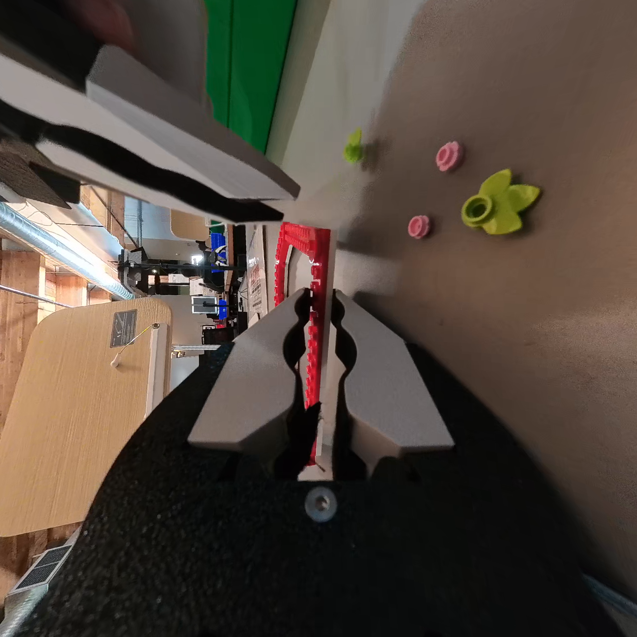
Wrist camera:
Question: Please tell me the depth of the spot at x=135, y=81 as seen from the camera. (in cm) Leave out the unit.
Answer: 7.2

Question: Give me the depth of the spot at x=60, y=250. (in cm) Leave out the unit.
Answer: 334.4

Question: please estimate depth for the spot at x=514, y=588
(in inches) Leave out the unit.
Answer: 1.6

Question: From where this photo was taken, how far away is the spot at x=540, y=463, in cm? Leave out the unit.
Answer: 6.2

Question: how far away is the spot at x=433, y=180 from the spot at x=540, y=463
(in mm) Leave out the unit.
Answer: 86

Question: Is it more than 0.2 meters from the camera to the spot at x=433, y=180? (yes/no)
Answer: no

